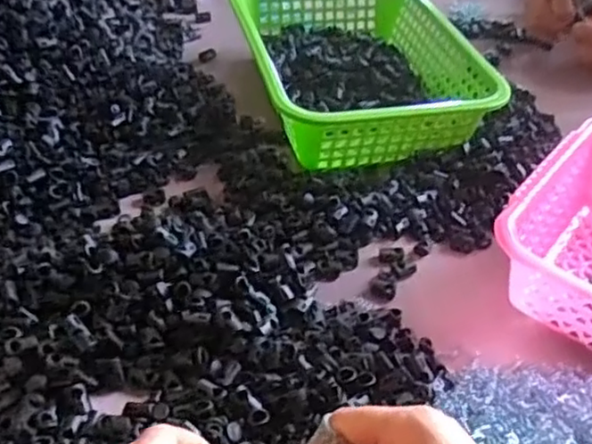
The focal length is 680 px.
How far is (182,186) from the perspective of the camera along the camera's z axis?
2.012 feet

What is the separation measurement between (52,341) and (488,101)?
16.46 inches

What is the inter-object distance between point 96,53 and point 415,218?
343 millimetres

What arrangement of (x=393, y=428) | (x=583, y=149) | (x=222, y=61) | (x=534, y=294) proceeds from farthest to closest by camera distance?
1. (x=222, y=61)
2. (x=583, y=149)
3. (x=534, y=294)
4. (x=393, y=428)

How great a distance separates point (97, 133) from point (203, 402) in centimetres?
30.7

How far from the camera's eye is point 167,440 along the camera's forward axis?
330 mm

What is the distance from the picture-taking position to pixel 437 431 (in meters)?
0.323

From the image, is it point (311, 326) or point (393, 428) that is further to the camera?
point (311, 326)

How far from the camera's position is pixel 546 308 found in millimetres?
483

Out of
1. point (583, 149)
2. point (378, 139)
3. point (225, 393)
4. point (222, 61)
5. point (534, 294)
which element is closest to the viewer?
point (225, 393)

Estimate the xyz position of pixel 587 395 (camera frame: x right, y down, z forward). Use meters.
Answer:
(0.191, 0.113, 0.438)

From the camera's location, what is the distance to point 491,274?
55.7 cm

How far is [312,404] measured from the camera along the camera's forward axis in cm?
42.3

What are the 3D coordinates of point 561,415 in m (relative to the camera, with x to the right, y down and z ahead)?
(0.166, 0.121, 0.421)

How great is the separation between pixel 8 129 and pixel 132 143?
10.6 cm

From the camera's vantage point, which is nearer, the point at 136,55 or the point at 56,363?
the point at 56,363

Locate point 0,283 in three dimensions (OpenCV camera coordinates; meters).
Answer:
(-0.205, 0.043, 0.481)

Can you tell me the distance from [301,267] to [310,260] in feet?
0.036

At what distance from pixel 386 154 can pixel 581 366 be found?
26.6cm

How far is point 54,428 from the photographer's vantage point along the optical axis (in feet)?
1.354

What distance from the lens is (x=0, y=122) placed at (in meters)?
0.586

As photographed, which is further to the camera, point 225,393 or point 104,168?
point 104,168

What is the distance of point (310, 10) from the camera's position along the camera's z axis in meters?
0.822
